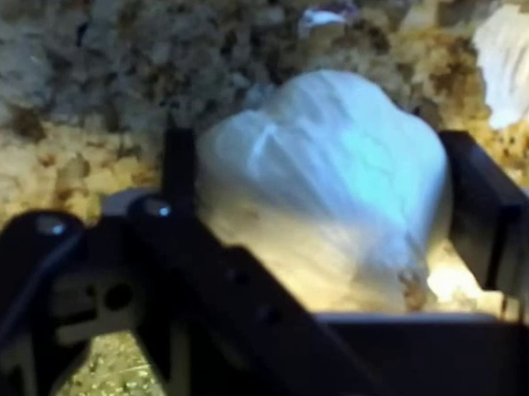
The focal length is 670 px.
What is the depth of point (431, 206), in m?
0.141
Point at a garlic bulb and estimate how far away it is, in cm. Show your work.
Location: (323, 165)
Endpoints: (238, 113), (425, 262)
Apparent size = √((425 - 238)² + (262 - 113)²) = 239 px
Actual size ≈ 4.8 cm
Depth = focal length · actual size / apparent size = 670 · 4.8 / 239 = 13.5 cm
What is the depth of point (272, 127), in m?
0.139
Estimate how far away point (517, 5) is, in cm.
16.6
